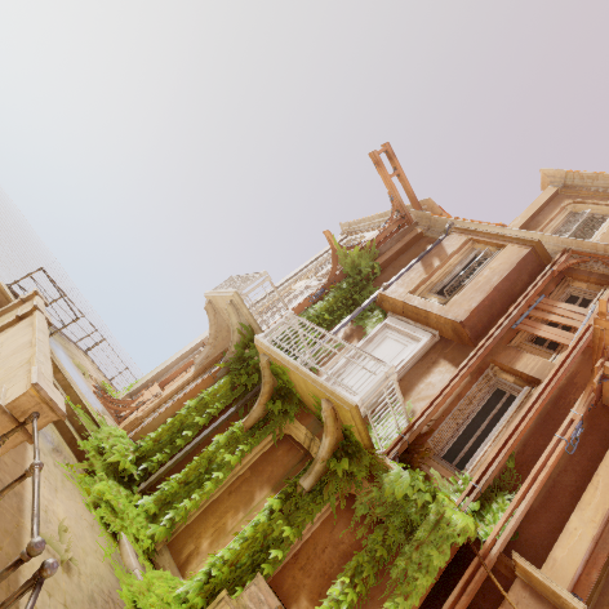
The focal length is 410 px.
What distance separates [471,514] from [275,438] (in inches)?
177

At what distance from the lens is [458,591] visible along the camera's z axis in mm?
6588

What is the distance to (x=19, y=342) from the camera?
7161mm

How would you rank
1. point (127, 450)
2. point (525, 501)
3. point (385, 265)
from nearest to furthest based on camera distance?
point (525, 501) < point (127, 450) < point (385, 265)

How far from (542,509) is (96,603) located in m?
6.94

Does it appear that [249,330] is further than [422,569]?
Yes

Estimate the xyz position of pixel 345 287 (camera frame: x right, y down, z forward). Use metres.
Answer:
(1.37, -0.64, 13.67)

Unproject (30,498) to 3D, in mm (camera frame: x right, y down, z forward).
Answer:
(-3771, 2638, 6094)

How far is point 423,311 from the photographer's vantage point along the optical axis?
11.2 m

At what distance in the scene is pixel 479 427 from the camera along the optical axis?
9291mm

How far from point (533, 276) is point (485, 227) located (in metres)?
2.54

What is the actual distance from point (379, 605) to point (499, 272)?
837cm

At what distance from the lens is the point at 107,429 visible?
34.6 ft

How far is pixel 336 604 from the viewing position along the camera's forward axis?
6.83m

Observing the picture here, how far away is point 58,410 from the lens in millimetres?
4751

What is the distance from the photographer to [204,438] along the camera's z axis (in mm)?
10567

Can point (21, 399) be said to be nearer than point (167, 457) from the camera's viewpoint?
Yes

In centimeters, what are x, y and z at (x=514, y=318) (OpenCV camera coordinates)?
(533, 30, 1040)

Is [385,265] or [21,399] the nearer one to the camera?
[21,399]

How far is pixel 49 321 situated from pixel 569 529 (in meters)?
10.4

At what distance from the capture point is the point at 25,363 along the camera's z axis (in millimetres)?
5937

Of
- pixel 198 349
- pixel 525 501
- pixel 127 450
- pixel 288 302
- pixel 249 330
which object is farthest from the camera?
pixel 198 349

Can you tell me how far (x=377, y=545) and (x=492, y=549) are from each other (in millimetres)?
1830
